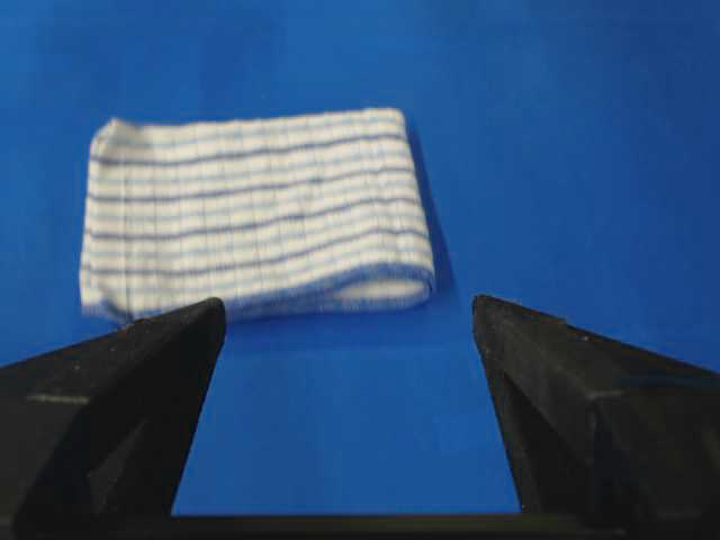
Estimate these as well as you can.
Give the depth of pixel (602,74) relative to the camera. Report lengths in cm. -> 48.9 cm.
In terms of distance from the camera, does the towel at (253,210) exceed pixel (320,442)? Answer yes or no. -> Yes.
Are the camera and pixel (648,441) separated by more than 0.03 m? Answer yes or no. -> Yes.
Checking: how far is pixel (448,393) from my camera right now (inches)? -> 13.4 in.
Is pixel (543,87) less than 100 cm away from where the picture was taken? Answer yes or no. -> Yes.
